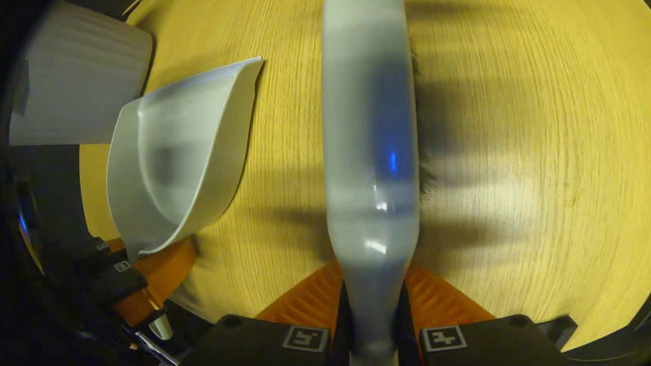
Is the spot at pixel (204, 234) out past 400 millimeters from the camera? No.
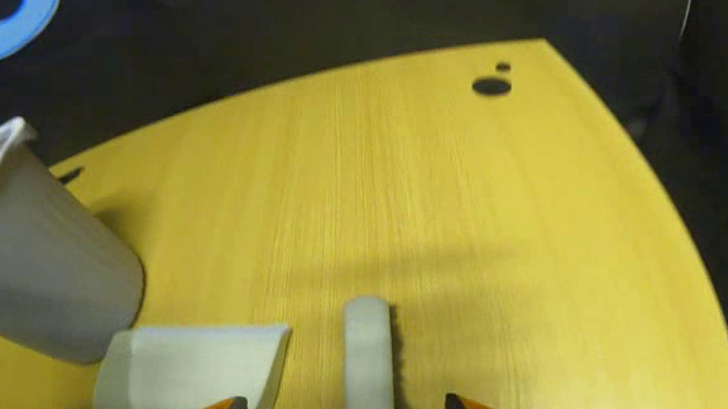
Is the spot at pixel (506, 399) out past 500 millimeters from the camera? No.
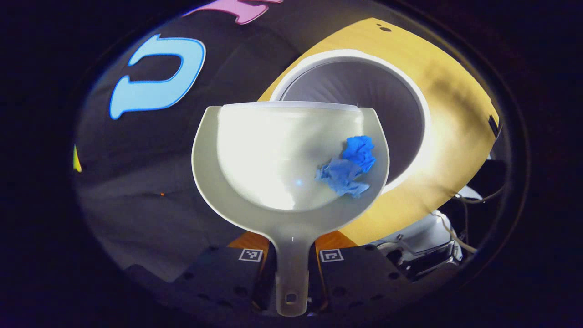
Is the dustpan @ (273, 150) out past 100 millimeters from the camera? Yes.
